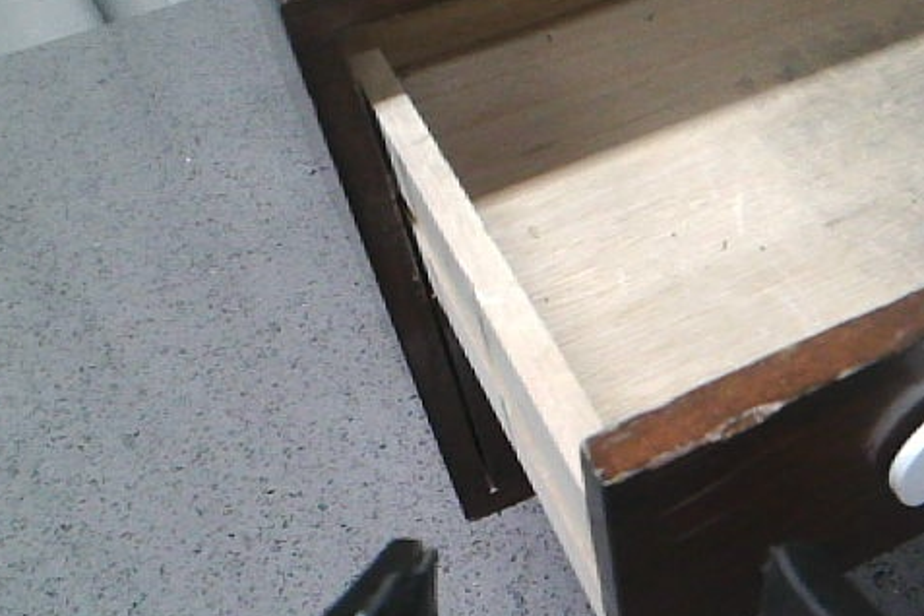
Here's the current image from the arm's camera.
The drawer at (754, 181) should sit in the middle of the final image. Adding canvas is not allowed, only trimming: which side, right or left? left
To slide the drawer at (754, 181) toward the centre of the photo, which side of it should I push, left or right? right
